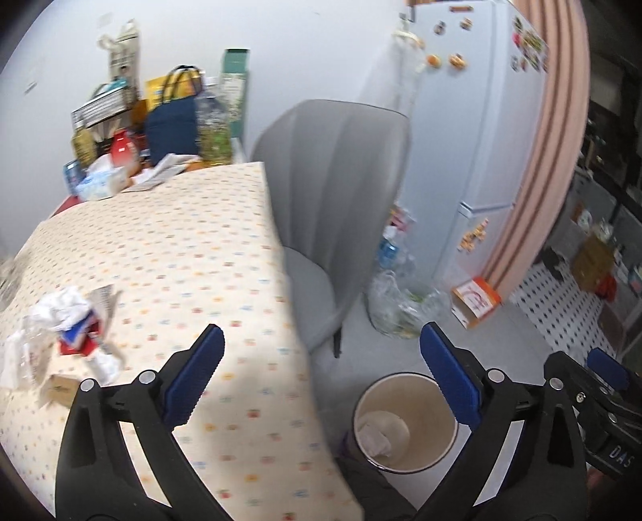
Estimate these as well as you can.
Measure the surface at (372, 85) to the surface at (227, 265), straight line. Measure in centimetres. 103.0
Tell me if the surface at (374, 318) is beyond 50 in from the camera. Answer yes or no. No.
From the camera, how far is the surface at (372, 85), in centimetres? 88.2
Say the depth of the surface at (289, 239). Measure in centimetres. 78.1
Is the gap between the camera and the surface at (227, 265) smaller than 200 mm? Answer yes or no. No.
